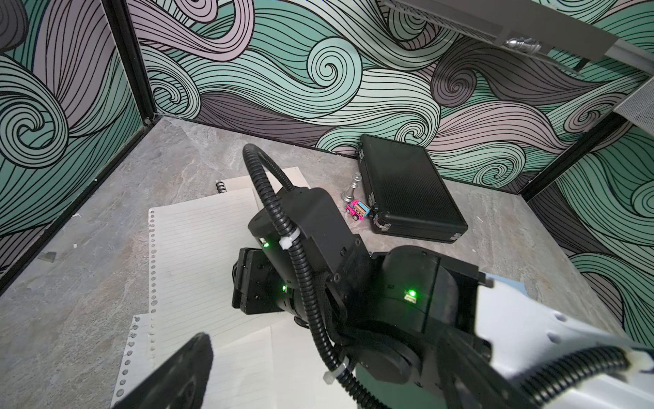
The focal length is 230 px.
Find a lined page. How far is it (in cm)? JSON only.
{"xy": [198, 233], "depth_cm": 40.5}
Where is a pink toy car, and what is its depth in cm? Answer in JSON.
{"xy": [357, 208], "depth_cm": 50.1}
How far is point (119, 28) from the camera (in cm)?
47.3
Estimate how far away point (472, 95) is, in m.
0.60
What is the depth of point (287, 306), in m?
0.23
